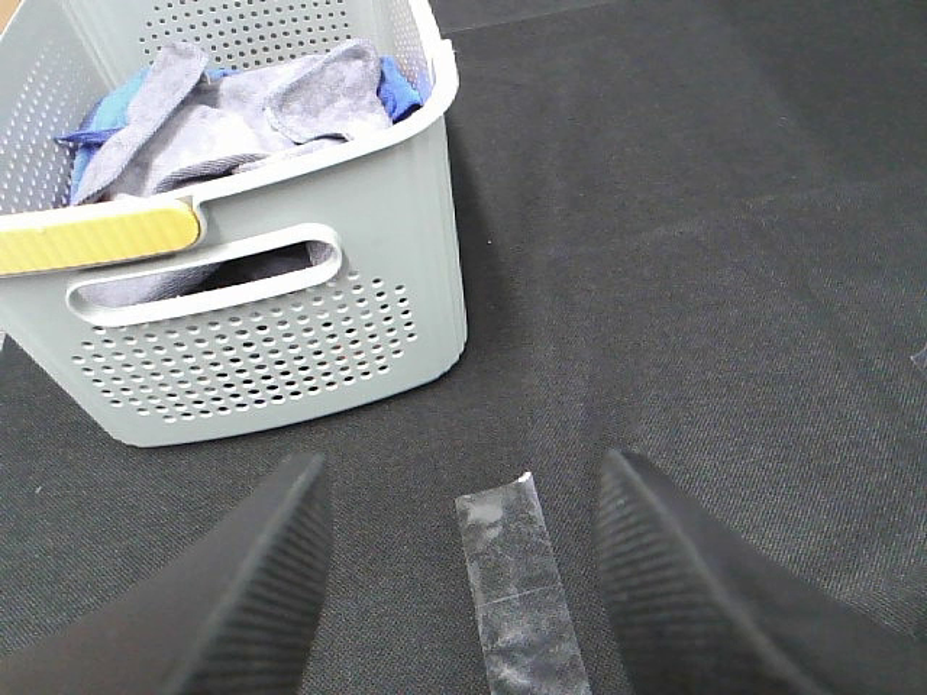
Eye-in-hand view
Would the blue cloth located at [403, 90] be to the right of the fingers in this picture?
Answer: No.
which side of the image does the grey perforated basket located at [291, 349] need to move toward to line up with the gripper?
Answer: right
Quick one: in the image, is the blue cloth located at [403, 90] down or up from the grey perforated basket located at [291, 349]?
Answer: up
